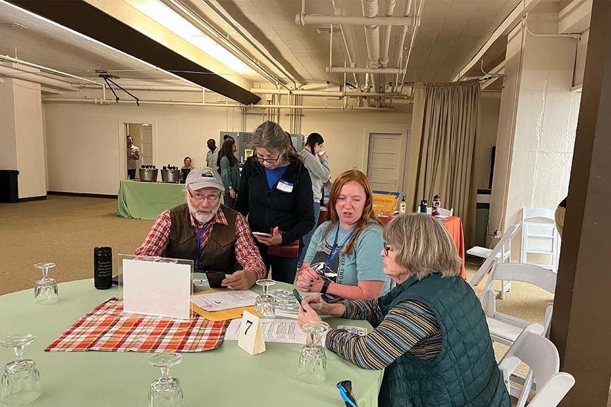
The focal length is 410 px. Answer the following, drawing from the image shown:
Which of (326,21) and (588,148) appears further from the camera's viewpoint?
(326,21)

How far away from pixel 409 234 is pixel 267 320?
632 mm

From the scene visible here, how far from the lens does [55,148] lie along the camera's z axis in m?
11.3

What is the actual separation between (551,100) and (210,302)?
484cm

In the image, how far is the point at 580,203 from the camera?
5.50 feet

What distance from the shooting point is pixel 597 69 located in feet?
5.34

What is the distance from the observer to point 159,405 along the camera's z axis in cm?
94

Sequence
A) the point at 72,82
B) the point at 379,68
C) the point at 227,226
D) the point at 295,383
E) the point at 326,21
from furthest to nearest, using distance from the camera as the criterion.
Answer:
the point at 72,82 → the point at 379,68 → the point at 326,21 → the point at 227,226 → the point at 295,383

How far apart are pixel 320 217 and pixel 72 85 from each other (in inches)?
337

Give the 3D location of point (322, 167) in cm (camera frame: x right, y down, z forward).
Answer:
(20, -43, 484)

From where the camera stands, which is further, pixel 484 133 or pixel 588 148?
pixel 484 133

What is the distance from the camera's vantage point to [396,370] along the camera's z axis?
1.34 m

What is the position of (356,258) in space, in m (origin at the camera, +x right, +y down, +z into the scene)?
(0.24, 0.26, 1.91)

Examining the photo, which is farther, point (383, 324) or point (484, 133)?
point (484, 133)

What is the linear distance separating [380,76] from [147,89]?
5.95 metres

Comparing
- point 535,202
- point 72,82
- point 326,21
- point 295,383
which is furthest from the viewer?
point 72,82

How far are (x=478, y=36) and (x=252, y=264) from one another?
5.41 m

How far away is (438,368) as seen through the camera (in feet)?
4.14

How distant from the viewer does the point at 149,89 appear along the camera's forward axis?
10.3 metres

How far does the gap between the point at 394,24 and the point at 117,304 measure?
3.52 meters

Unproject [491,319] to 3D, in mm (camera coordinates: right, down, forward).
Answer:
(1220, 761, 2672)

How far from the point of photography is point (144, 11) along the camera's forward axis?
5.51 m

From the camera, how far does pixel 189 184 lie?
210 cm
